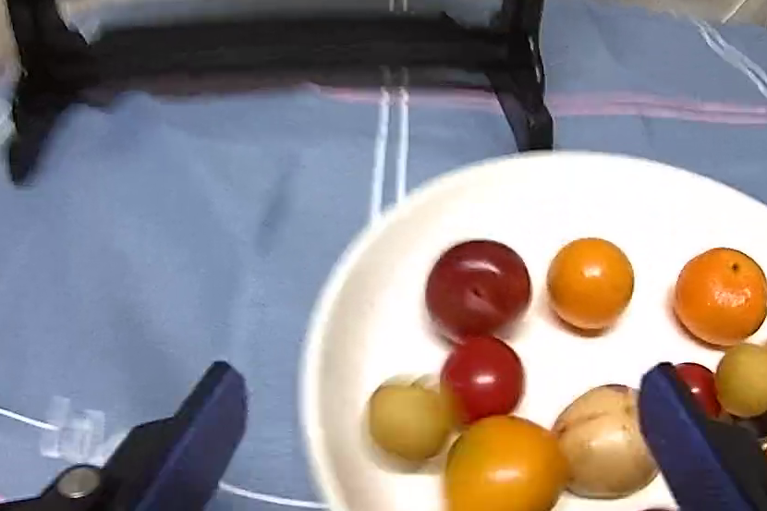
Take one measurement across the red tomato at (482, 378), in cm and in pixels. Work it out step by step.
Actual size ≈ 2.5 cm
Edges: (454, 394), (519, 358)
Apparent size = √((519 - 454)² + (394 - 358)²) = 74 px
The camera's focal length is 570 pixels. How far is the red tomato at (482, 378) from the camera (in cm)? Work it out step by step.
Distance from the camera = focal length × actual size / apparent size = 570 × 2.5 / 74 = 19.3 cm
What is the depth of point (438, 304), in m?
0.207
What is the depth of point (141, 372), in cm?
19.9
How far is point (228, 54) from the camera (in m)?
0.350
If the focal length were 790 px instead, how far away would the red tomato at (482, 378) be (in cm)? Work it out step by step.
Distance from the camera = focal length × actual size / apparent size = 790 × 2.5 / 74 = 26.7 cm
